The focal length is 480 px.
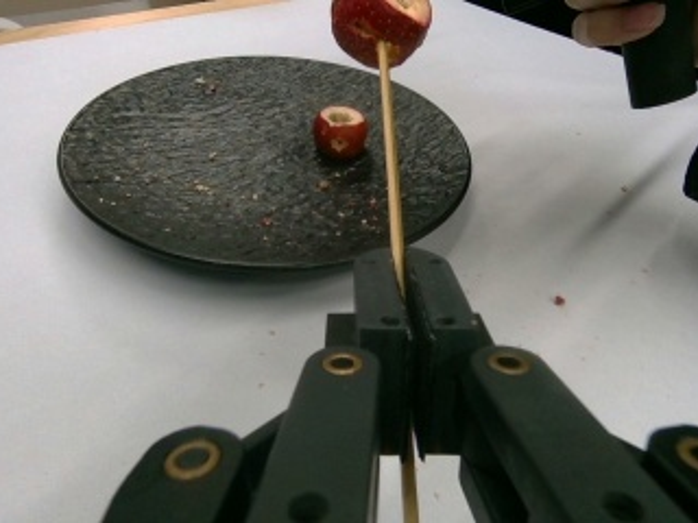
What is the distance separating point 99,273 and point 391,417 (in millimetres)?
167

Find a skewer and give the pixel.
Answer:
(389, 164)

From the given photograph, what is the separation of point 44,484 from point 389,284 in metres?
0.12

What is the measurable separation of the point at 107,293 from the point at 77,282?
15 millimetres

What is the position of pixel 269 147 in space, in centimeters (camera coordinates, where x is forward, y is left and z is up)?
(26.6, 4.5, 6.4)

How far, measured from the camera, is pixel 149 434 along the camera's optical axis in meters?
0.15

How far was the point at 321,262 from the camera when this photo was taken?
187mm

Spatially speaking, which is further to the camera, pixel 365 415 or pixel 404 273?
pixel 404 273

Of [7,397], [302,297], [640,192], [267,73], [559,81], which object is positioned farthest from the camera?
[559,81]

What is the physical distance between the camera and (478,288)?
21.5cm

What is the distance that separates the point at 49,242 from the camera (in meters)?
0.21

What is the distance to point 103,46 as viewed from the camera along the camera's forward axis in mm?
365

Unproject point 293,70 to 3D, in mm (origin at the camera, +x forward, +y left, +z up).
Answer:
(318, 37, 128)

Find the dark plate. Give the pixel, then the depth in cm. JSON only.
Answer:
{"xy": [169, 164], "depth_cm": 24.1}

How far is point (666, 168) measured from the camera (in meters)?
0.31

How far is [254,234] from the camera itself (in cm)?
20.6

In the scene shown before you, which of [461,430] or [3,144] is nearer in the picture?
[461,430]

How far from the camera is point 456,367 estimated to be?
0.08 m

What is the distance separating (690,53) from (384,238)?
141 millimetres
